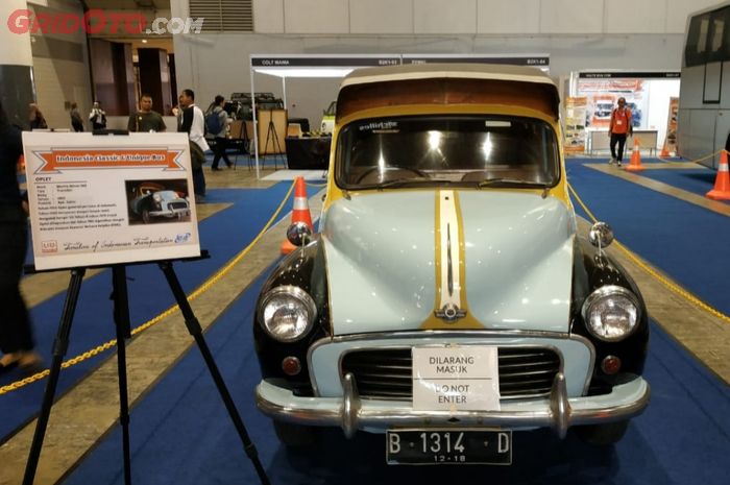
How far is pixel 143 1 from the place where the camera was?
102 ft

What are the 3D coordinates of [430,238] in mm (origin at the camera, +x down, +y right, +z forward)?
(-20, 308, 3070)

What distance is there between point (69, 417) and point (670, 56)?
2767 centimetres

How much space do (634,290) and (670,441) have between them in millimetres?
1065

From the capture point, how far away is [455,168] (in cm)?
412

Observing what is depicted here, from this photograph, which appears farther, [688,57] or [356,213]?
[688,57]

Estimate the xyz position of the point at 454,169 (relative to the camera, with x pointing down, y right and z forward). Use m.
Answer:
(-0.46, 0.57, 4.12)

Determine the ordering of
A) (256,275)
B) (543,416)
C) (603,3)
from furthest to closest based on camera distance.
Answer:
1. (603,3)
2. (256,275)
3. (543,416)

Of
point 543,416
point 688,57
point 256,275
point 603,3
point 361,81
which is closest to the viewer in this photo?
point 543,416

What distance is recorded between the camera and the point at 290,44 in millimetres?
26391

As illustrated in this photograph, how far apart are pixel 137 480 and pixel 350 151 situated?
2298 mm

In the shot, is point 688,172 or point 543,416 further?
point 688,172

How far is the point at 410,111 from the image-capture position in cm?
423

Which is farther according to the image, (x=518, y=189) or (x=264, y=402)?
(x=518, y=189)

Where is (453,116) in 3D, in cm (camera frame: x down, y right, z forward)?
(-81, 57, 418)

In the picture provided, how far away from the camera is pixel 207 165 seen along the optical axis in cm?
2055

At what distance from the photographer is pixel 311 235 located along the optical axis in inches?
157

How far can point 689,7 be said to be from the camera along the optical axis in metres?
25.5

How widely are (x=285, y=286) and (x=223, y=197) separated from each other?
33.7ft

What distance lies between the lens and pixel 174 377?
4.43 m

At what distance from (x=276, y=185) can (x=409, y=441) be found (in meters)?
12.6

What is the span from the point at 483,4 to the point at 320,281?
989 inches

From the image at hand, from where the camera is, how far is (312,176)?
16.3 meters
